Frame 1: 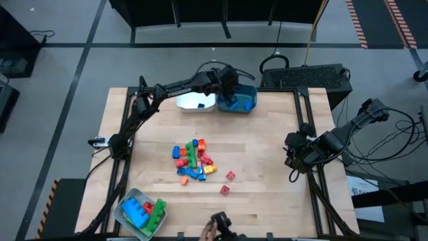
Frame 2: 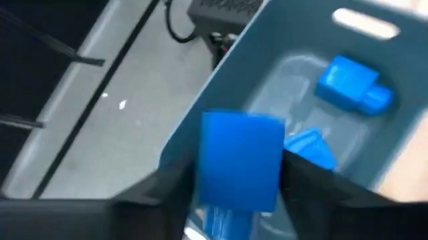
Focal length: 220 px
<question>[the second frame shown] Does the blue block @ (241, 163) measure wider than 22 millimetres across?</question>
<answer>Yep</answer>
